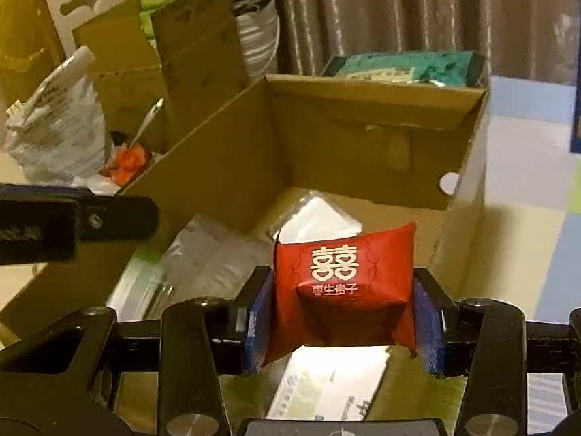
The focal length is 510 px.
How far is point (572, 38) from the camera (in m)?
1.392
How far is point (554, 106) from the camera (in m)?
0.625
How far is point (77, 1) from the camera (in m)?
1.287
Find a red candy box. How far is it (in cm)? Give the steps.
Position in the image: (344, 292)
Opposite edges: (340, 238), (346, 346)
Size in the image = √((346 - 340)² + (346 - 238)²) = 108 px
True size ≈ 3.0 cm
Depth = focal length · true size / size in the image = 510 · 3.0 / 108 = 14.2 cm
